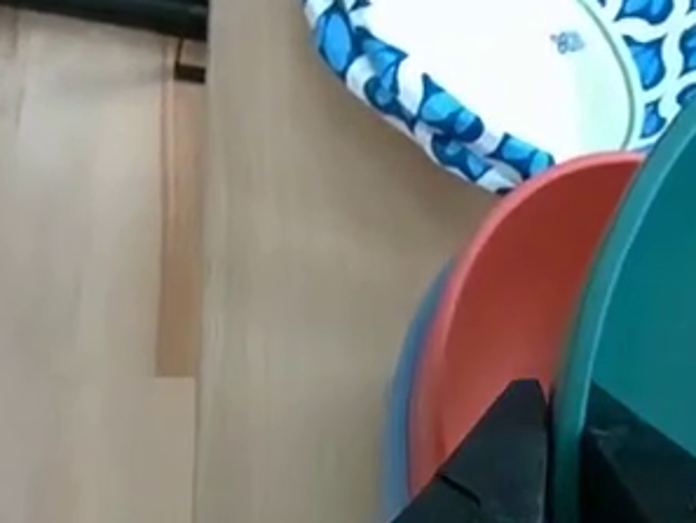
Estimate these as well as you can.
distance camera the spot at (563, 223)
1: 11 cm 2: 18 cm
2: 18 cm
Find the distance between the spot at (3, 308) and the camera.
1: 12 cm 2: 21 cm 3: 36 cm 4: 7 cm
3: 36 cm
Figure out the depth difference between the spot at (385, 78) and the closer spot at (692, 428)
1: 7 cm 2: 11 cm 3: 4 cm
2: 11 cm
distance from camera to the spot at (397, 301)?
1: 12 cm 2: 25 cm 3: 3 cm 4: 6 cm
2: 25 cm
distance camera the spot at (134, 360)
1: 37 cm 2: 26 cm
1: 37 cm
